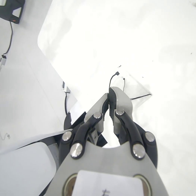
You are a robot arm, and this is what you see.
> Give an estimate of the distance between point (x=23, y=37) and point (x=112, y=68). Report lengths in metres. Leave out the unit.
2.72
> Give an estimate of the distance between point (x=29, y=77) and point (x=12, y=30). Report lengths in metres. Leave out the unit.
1.46
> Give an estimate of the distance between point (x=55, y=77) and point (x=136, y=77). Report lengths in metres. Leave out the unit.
1.53
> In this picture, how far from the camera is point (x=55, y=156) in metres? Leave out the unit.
0.60
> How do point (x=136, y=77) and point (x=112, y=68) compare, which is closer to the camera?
point (x=136, y=77)
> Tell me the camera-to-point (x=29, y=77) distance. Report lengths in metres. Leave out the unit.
1.97
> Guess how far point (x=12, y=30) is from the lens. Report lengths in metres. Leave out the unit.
2.27
